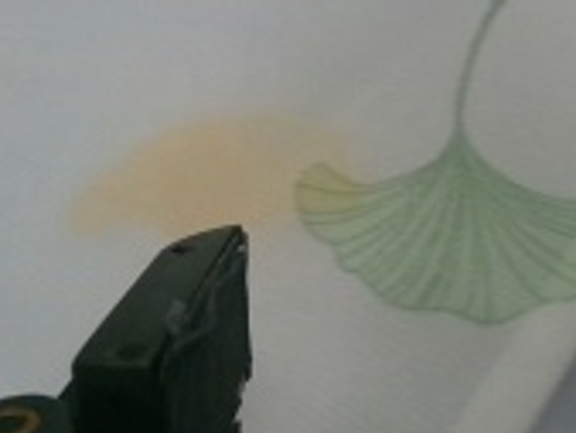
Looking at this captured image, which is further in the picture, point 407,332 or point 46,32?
point 46,32

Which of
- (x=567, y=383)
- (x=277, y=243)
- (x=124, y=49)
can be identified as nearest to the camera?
(x=567, y=383)

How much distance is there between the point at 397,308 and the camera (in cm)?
12.7

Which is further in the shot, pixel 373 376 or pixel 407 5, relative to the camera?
pixel 407 5

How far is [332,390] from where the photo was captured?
12.3 cm

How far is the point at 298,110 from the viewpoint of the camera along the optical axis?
0.491 feet

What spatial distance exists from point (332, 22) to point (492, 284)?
67mm

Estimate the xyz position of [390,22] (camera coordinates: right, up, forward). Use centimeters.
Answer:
(2.2, 4.1, 15.5)

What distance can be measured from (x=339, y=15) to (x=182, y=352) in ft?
0.34

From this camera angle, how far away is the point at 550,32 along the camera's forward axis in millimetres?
145

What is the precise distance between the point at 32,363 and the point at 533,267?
0.292ft

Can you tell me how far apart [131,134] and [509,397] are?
3.52 inches

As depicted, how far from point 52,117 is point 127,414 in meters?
0.10

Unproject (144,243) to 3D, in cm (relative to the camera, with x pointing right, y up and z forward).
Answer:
(-2.6, -0.5, 14.2)

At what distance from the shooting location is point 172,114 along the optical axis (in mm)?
155

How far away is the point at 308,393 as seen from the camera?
0.405 feet

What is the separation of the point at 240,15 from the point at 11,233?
65 mm

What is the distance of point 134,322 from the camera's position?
0.08 metres

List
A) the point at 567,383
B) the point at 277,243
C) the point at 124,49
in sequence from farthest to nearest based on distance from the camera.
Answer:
the point at 124,49 → the point at 277,243 → the point at 567,383

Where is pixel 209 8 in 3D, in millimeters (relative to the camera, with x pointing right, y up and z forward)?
(-16, 45, 167)

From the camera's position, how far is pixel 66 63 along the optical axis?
167mm

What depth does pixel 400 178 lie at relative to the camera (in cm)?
13.8

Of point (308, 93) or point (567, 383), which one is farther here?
point (308, 93)
